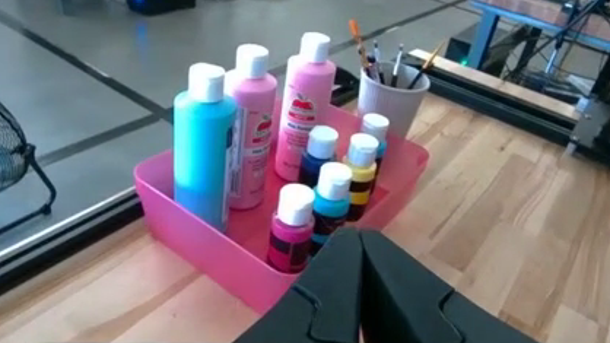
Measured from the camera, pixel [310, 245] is 38.1 cm away.
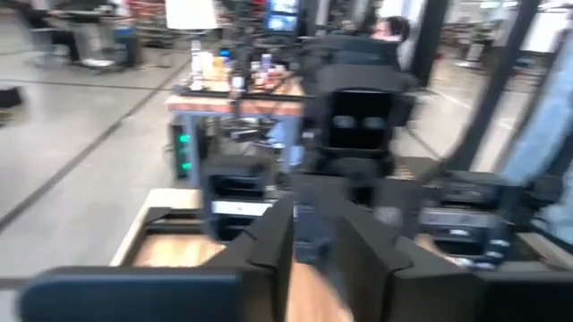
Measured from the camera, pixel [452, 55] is 559.0 cm away.
